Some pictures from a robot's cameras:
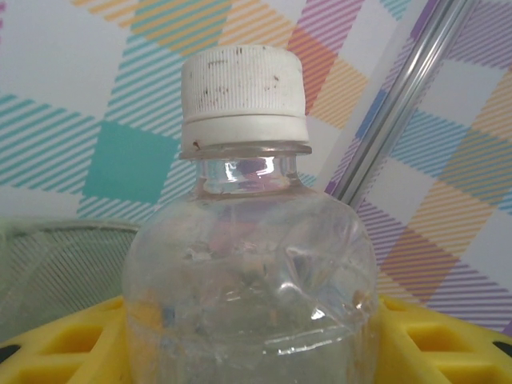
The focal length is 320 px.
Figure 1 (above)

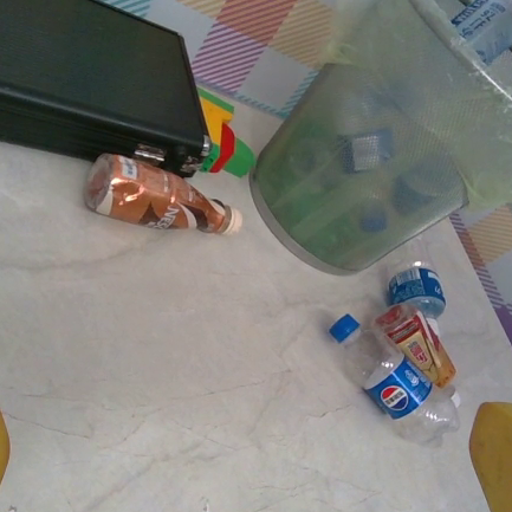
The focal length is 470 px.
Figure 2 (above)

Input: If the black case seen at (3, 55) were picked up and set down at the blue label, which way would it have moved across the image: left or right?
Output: Right.
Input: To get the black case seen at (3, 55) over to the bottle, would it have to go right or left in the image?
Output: Right.
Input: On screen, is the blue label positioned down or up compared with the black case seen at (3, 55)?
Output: Down.
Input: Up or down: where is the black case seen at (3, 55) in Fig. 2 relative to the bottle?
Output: Up.
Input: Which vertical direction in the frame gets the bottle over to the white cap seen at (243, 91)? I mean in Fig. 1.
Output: Up.
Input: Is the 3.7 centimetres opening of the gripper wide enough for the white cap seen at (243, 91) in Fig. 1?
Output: Yes.
